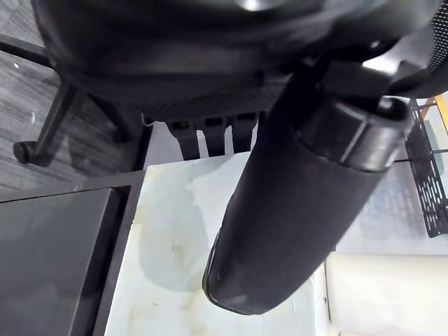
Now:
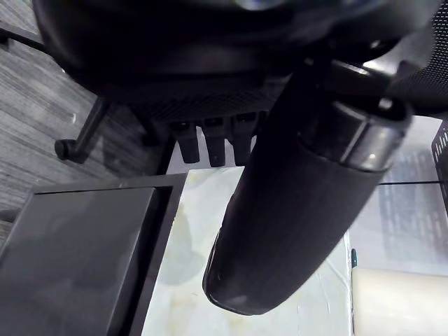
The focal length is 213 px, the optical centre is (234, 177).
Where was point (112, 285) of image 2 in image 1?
[68, 300]
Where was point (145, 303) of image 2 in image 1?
[104, 317]
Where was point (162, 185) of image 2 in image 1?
[119, 184]
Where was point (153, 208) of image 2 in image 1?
[111, 211]
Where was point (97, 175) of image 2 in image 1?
[65, 177]
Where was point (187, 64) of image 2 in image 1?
on the gripper
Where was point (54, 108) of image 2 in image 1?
[9, 108]
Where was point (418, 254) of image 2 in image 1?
[393, 231]
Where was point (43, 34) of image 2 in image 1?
on the gripper
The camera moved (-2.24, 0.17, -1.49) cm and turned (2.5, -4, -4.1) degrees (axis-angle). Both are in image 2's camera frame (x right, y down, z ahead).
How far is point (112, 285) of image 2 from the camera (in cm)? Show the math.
Match in image 1: (68, 300)
Lens distortion: small
Corrected for the turn = (68, 300) rotated by (-2.5, 4, 4.1) degrees = (79, 294)
Shift in x = 79 − 112 = -33 px
Pixels from centre = 79 − 234 = -155 px
Depth = (focal length × move right − pixels from centre × move ahead) ÷ shift = (213 × (-2.24) − (-155) × (-1.49)) ÷ (-33) = (-477.12 − 230.95) ÷ (-33) = -708.07 ÷ (-33) = 21.5 cm
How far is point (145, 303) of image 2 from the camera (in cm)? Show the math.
Match in image 1: (104, 317)
Lens distortion: small
Corrected for the turn = (104, 317) rotated by (-2.5, 4, 4.1) degrees = (111, 315)
Shift in x = 111 − 145 = -34 px
Pixels from centre = 111 − 234 = -123 px
Depth = (focal length × move right − pixels from centre × move ahead) ÷ shift = (213 × (-2.24) − (-123) × (-1.49)) ÷ (-34) = (-477.12 − 183.27) ÷ (-34) = -660.39 ÷ (-34) = 19.4 cm
